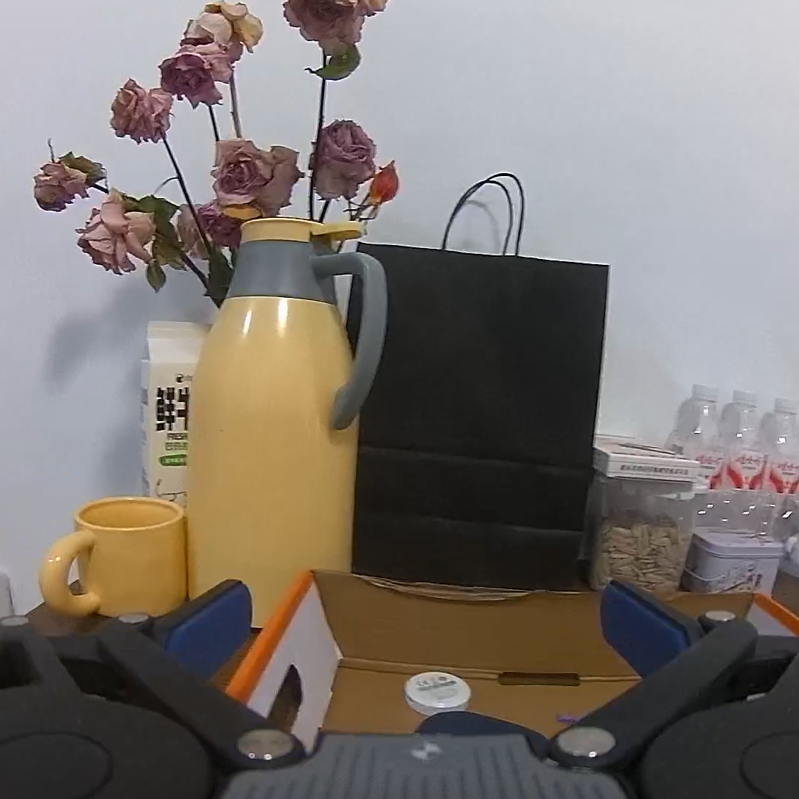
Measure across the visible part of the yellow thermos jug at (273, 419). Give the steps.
Actual span ≈ 12.8 cm
Edges: (190, 407), (357, 431)
Span in the image = √((357 - 190)² + (431 - 407)²) = 169 px
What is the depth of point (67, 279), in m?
0.616
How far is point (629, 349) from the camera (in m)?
0.615
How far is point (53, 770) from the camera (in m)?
0.044
